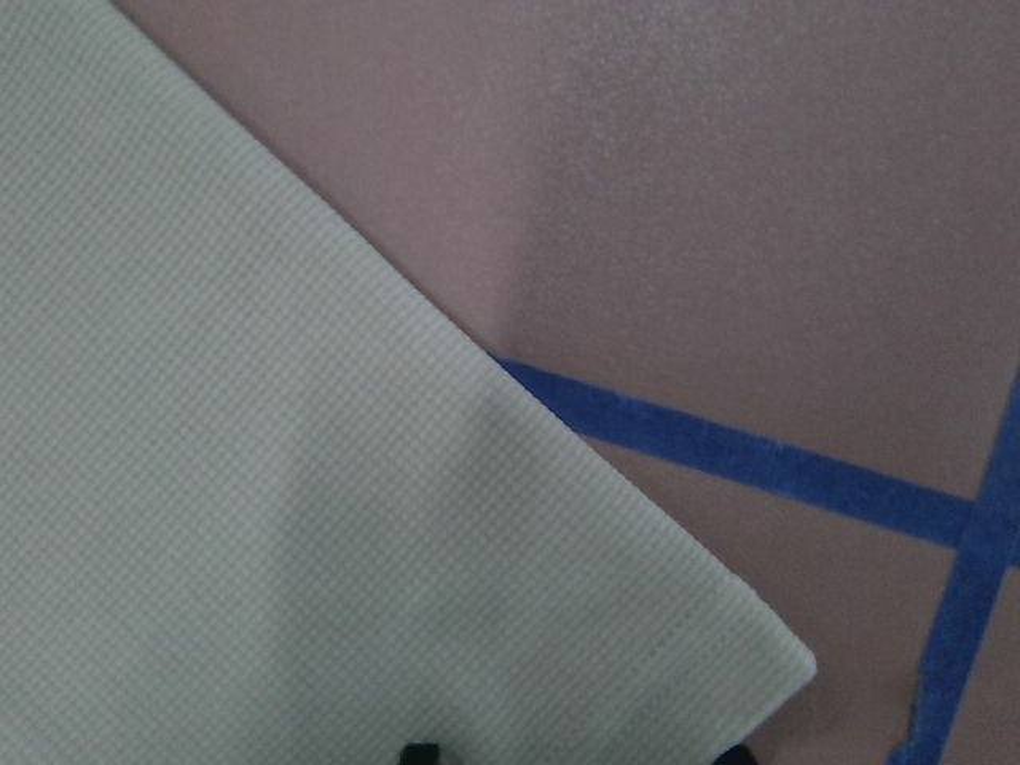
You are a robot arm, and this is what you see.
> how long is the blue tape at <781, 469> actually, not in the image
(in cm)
It comes to about 8.8 cm.
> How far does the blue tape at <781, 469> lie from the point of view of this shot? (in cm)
About 14.4 cm from the camera.
